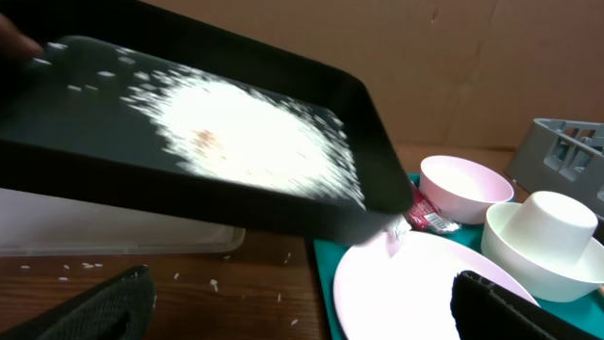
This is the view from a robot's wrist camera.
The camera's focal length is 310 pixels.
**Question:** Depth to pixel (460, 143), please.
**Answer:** Somewhere near 64.3 cm.

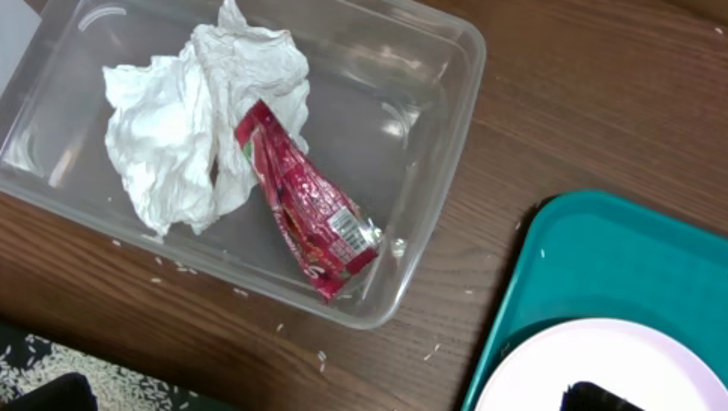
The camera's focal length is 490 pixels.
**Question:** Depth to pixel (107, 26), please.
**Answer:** Somewhere near 38.2 cm.

